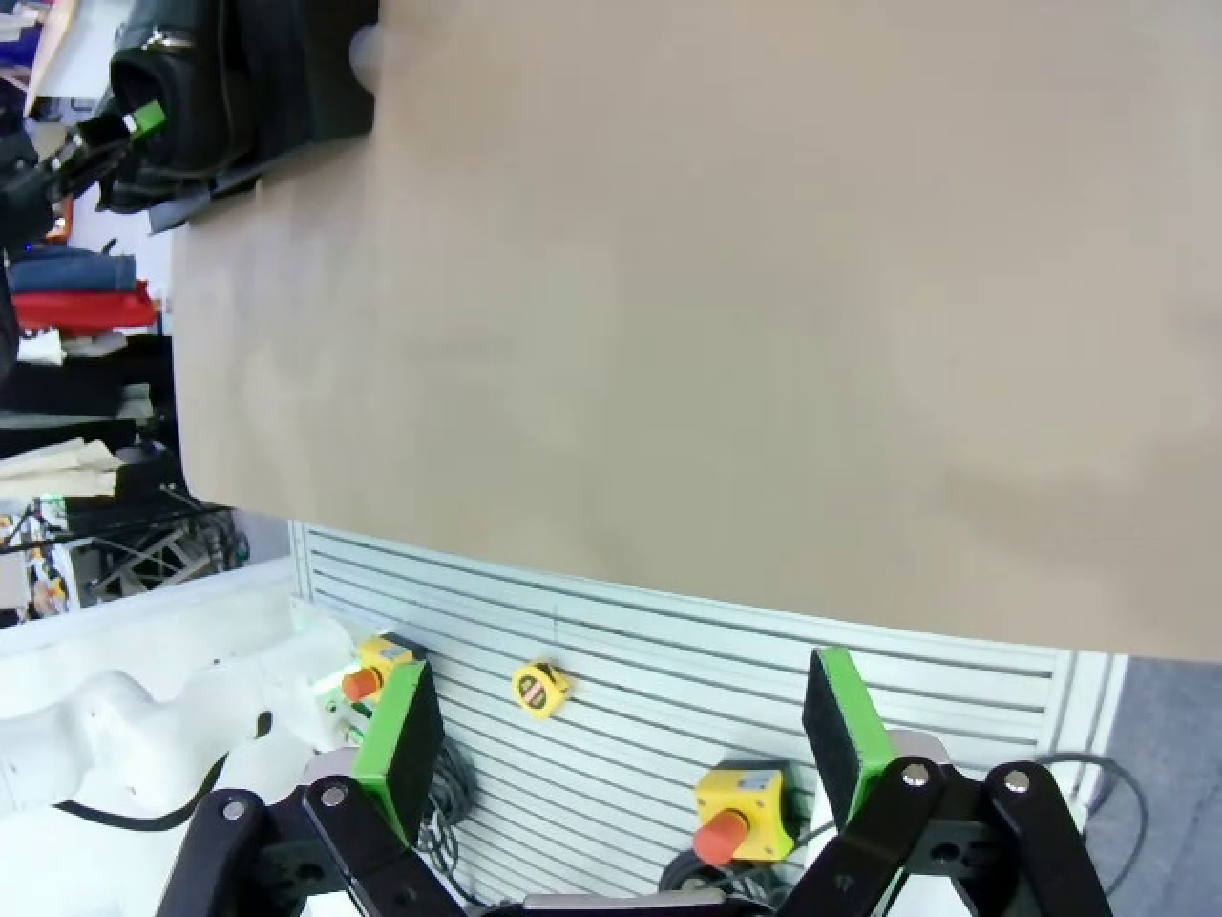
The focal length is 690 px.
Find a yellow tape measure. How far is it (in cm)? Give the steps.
Position in the image: (541, 688)
Opposite edges: (519, 668), (557, 706)
Apparent size = sqrt((557 - 519)**2 + (706 - 668)**2) = 54 px
Physical size ~ 5.8 cm
Depth = focal length * physical size / apparent size = 690 * 5.8 / 54 = 74.1 cm
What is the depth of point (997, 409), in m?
0.33
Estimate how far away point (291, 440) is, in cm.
69.5
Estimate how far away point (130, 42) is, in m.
0.38
